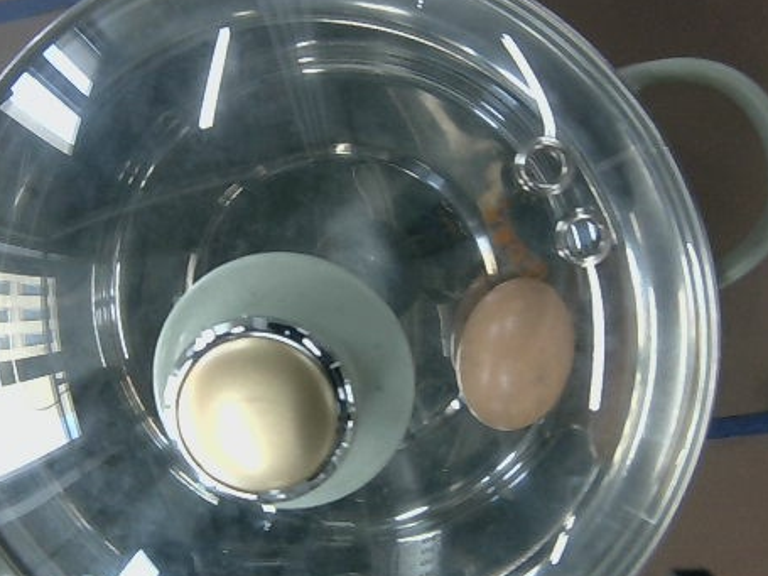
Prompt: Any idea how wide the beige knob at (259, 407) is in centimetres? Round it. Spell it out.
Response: four centimetres

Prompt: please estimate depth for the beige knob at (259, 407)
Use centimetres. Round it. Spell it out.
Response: seventeen centimetres

